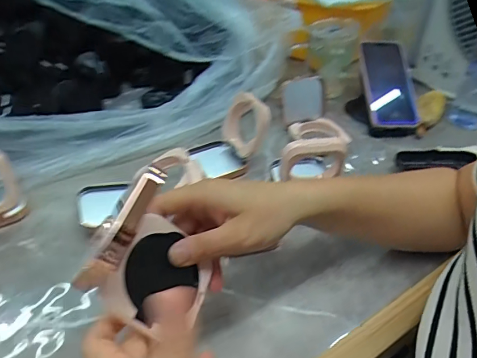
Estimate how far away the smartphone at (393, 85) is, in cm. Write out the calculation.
Opposite edges: (378, 41), (396, 128)
Real span across the view ≈ 14.5 cm
Span in the image = sqrt((396 - 378)^2 + (128 - 41)^2) = 89 px
Focal length ≈ 400 px
Distance = focal length * real span / span in the image = 400 * 14.5 / 89 = 65.2 cm
